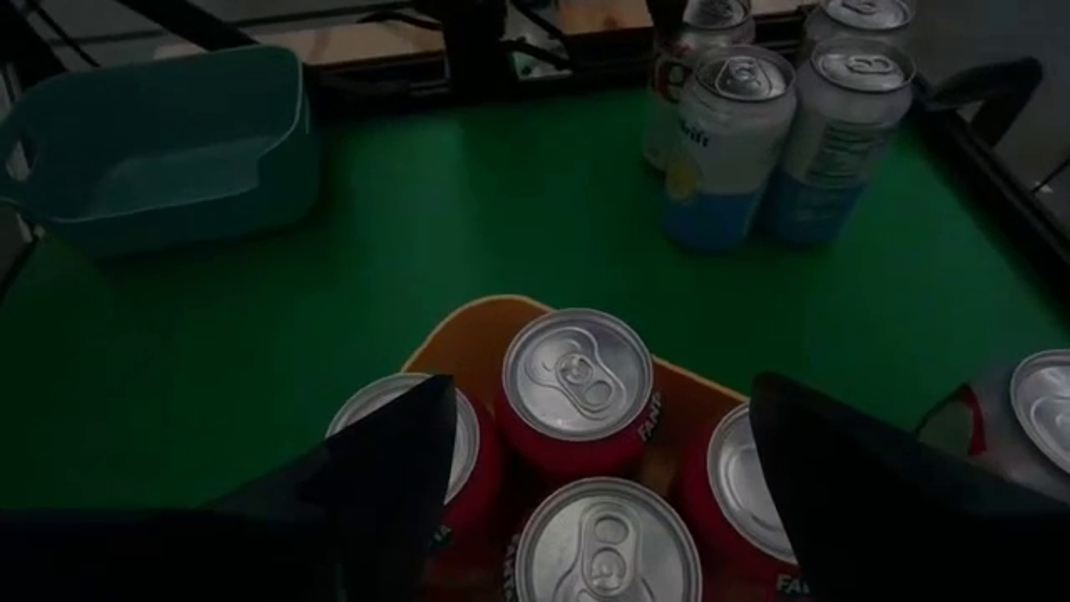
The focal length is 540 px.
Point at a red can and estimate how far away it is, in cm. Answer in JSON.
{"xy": [577, 403], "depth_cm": 18.9}
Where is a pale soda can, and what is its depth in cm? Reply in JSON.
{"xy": [856, 76], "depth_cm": 29.9}
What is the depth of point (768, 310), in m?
0.358
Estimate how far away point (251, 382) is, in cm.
34.7
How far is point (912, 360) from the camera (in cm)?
33.1
